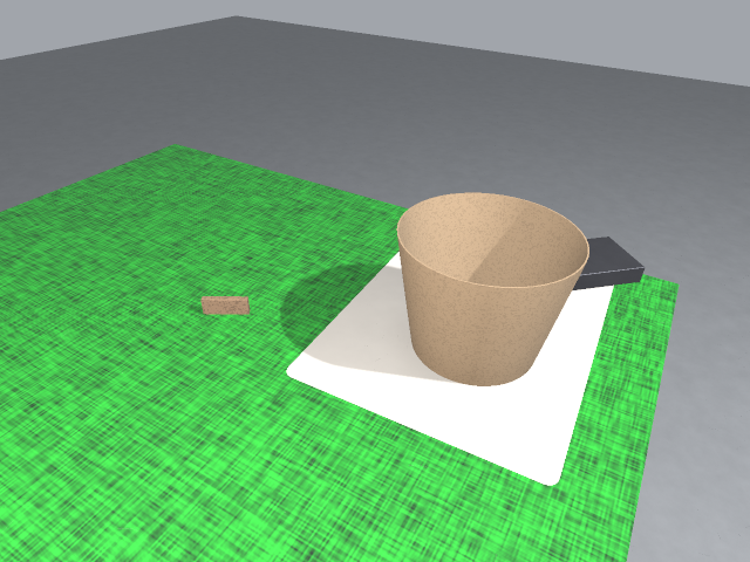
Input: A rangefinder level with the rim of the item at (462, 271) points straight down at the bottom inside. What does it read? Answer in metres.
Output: approximately 0.14 m
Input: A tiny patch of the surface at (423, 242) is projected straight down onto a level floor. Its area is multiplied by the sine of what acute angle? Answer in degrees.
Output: approximately 9 deg
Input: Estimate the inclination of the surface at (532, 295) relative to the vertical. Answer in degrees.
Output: approximately 9 deg
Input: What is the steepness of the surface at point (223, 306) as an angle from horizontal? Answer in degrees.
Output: approximately 89 deg
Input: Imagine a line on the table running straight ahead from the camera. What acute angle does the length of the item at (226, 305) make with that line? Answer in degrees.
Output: approximately 88 deg
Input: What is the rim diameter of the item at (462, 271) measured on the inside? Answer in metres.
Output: approximately 0.19 m
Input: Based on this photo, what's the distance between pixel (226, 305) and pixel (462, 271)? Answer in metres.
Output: approximately 0.30 m
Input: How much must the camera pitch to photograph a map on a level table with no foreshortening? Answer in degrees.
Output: approximately 55 deg
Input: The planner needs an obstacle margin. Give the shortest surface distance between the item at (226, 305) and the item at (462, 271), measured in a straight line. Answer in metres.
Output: approximately 0.20 m
